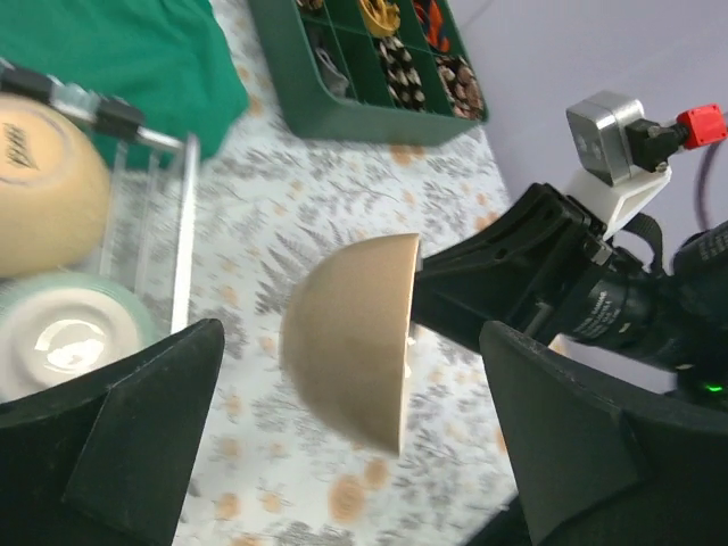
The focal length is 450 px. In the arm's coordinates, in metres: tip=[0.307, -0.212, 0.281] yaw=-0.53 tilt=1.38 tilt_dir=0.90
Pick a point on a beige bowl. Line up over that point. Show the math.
Beige bowl: at (347, 332)
Spot straight below the gripper: (153, 420)
Error right in the image ≈ 0.023 m
Error up in the image ≈ 0.014 m
Image right, in the arm's axes = (cos(yaw), sin(yaw)) = (cos(-0.53), sin(-0.53)) = (0.863, -0.506)
Image up, in the arm's axes = (-sin(yaw), cos(yaw)) = (0.506, 0.863)
Move = error right × image right + error up × image up = 0.023 × (0.863, -0.506) + 0.014 × (0.506, 0.863) = (0.027, 0.000) m
Goal = tip + move = (0.307, -0.212) + (0.027, 0.000) = (0.334, -0.212) m
Distance to move = √(0.027² + 0.000²) = 0.027 m
Lined up before moving (within 0.02 m)? 0.027 ≥ 0.02, so no
